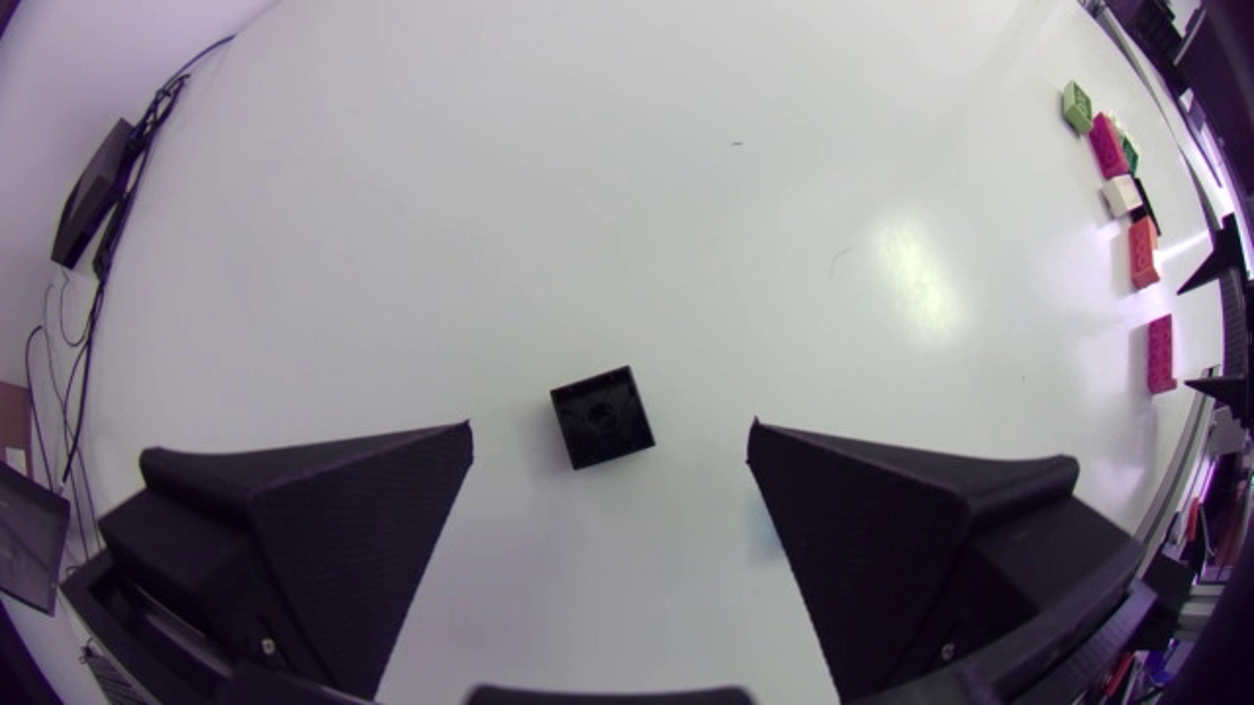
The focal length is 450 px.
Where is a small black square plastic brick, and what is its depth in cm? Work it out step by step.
Location: (598, 404)
Opposite edges: (590, 379), (614, 458)
Size in the image = sqrt((614 - 590)^2 + (458 - 379)^2) = 83 px
Actual size: about 3.1 cm
Distance from the camera = focal length * actual size / size in the image = 450 * 3.1 / 83 = 16.8 cm
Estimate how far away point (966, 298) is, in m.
0.179
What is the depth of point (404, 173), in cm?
22.4
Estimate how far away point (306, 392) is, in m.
0.196
